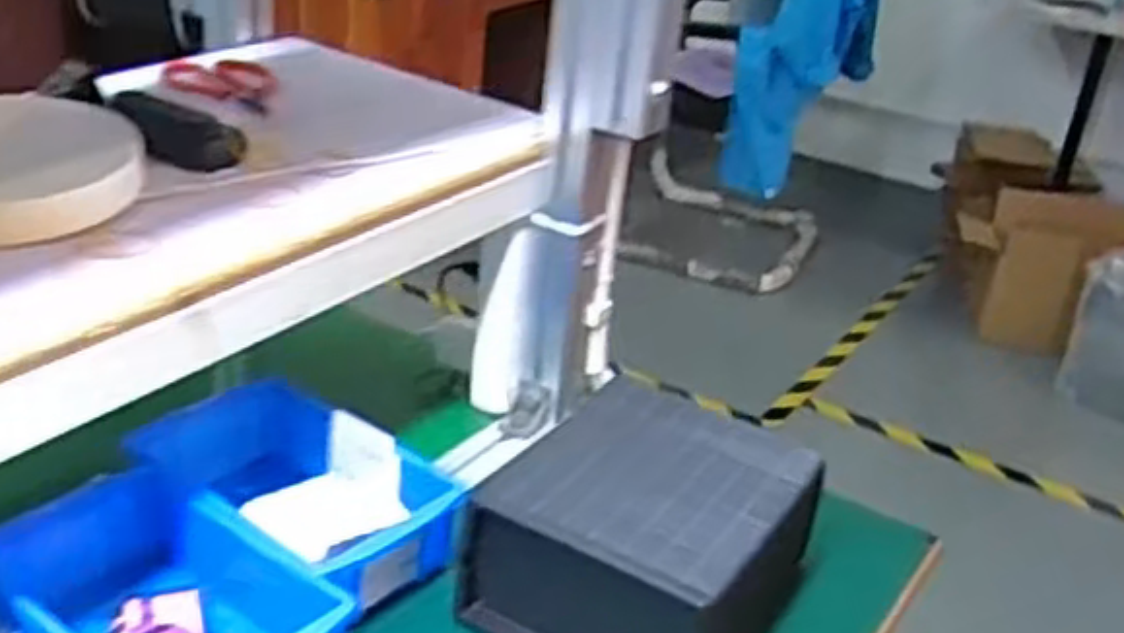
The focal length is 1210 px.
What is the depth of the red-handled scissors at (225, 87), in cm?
92.6
